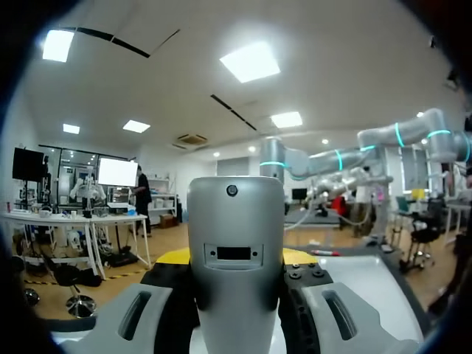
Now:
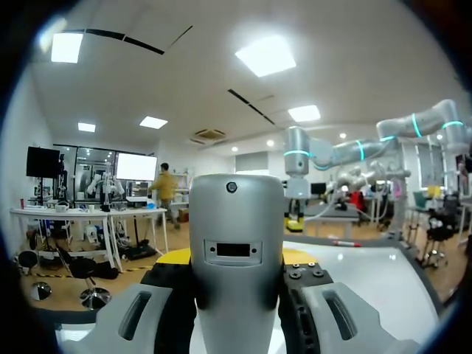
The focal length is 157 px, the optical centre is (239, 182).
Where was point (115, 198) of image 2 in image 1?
[97, 203]
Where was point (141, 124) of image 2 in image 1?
[124, 127]
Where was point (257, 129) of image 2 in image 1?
[238, 135]
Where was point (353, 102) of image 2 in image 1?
[336, 109]
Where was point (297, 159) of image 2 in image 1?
[272, 170]
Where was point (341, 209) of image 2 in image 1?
[322, 215]
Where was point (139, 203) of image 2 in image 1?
[120, 209]
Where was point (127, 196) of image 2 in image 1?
[109, 202]
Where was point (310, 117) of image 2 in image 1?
[293, 123]
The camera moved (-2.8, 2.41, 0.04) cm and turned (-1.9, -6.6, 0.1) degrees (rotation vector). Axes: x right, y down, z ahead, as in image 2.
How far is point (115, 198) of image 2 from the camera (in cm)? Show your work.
Match in image 1: (97, 203)
Lens distortion: too large to triangulate
Estimated depth ≈ 218.5 cm
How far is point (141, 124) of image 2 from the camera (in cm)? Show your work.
Match in image 1: (124, 127)
Lens distortion: too large to triangulate
Estimated depth ≈ 313.1 cm
